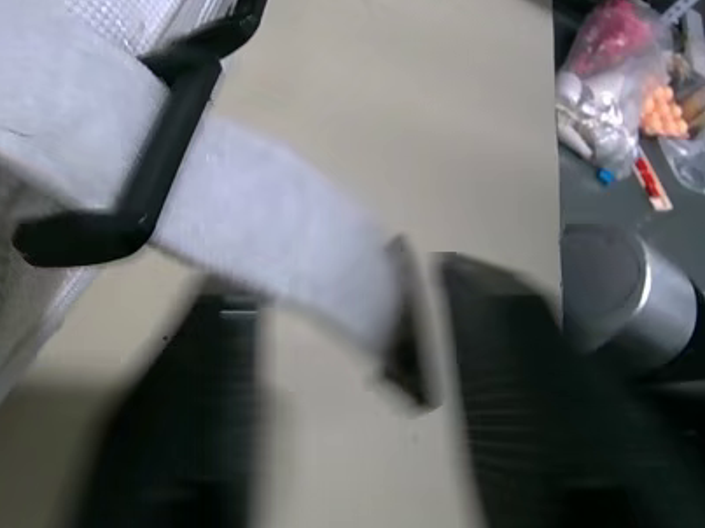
viewer distance to the spot at pixel (32, 247): 7.1 cm
Euclidean the white strap at pixel (270, 215)–the spot at pixel (443, 142): 12.9 cm
the spot at pixel (277, 289) camera range: 8.1 cm
